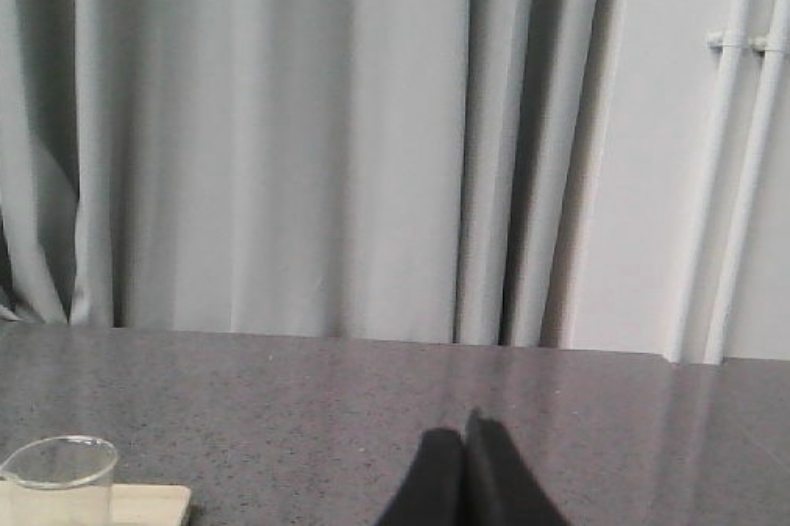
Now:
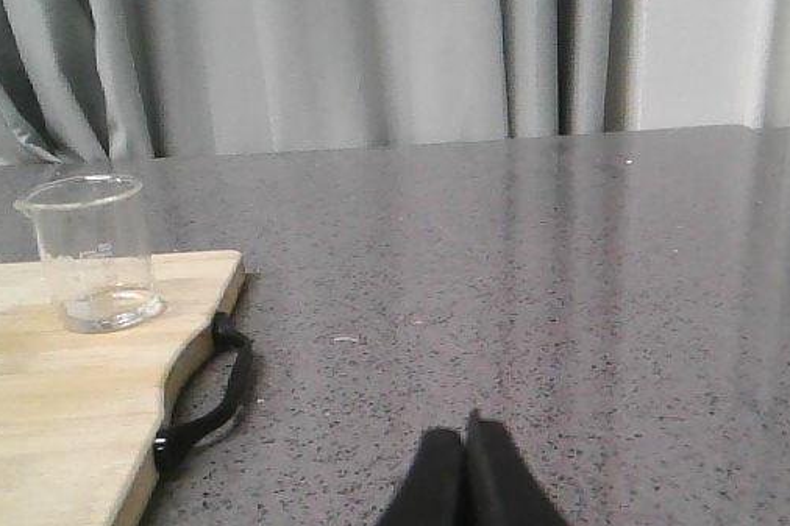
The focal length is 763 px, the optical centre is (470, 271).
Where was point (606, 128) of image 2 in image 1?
[542, 343]
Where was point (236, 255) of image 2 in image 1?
[186, 493]
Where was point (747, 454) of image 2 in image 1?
out of view
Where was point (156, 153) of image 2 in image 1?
[116, 322]
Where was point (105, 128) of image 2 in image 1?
[70, 293]
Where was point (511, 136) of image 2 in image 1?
[454, 341]
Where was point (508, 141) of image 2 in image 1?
[451, 347]
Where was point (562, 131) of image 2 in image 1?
[502, 341]
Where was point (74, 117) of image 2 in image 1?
[42, 282]
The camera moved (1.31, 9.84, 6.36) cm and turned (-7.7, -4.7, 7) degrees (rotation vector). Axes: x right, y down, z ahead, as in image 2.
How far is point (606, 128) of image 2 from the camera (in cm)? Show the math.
Match in image 1: (542, 343)
Lens distortion: small
Corrected for the turn = (542, 343) rotated by (7.7, 4.7, -7) degrees = (607, 227)
Shift in y = 227 - 128 = 99 px
Pixels from centre = 227 - 271 = -44 px
Depth = (focal length * move down - pixels from centre * move ahead) / shift = (763 * 9.84 - (-44) * 6.36) / 99 = (7507.92 - (-279.84)) / 99 = 7787.76 / 99 = 78.7 cm
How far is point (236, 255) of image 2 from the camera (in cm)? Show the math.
Match in image 1: (186, 493)
Lens distortion: small
Corrected for the turn = (186, 493) rotated by (7.7, 4.7, -7) degrees = (284, 409)
Shift in y = 409 - 255 = 154 px
Pixels from centre = 409 - 271 = 138 px
Depth = (focal length * move down - pixels from centre * move ahead) / shift = (763 * 9.84 - 138 * 6.36) / 154 = (7507.92 - 877.68) / 154 = 6630.24 / 154 = 43.1 cm
